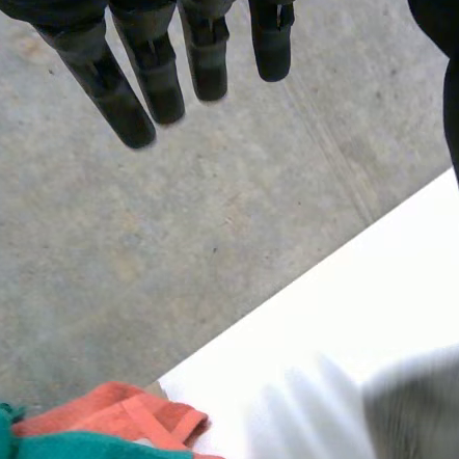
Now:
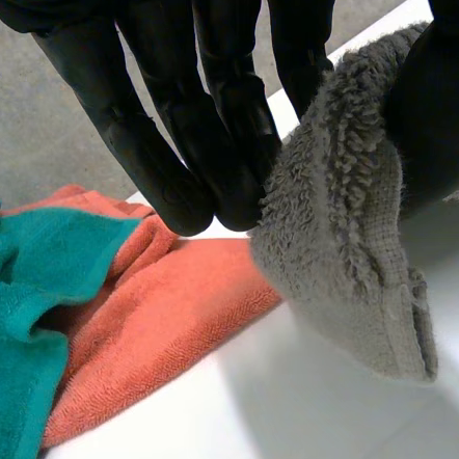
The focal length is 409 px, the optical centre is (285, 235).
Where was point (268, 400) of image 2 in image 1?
out of view
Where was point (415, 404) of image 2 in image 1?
out of view
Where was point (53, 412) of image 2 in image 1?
out of view
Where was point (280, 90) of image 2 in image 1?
[344, 248]
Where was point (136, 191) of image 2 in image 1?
[181, 361]
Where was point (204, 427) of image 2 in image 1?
out of view
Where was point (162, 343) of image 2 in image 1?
out of view
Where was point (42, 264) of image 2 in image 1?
out of view
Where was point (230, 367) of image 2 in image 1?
out of view
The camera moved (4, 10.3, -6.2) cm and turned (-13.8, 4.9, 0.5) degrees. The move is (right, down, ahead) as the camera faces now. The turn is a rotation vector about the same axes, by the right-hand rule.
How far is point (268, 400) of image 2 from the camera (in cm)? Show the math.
In image 1: out of view, so can't triangulate
Depth by eye ≈ 19.9 cm
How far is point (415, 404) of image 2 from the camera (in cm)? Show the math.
In image 1: out of view, so can't triangulate
Depth by eye ≈ 15.9 cm
